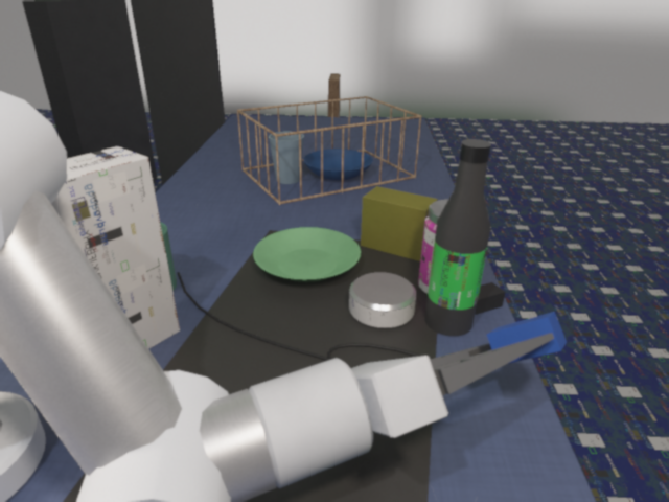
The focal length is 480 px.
Query: What's the depth to the plate at (306, 253) (millimeters)? Tell me briefly.
Result: The camera is 756 mm from the plate at (306, 253).
Query: Tell me which of the cup at (286, 157) and point (32, 373) is more distant from the lens. Tell me briefly.
Result: The cup at (286, 157) is farther.
Query: how far the cup at (286, 157) from the plate at (306, 253)
Report lengths in millimeters. Tell me briefly.
Result: ~315 mm
Query: How far is the box at (394, 222) from me, looking through this camera (millimeters)? Tell me briefly.
Result: 738 mm from the camera.
Query: Relative to the camera, is the can at (382, 300) farther off than point (574, 341)?
Result: no
Query: What's the range from the camera to point (226, 327) (millimeters)? Tell me briefly.
Result: It's roughly 598 mm from the lens.
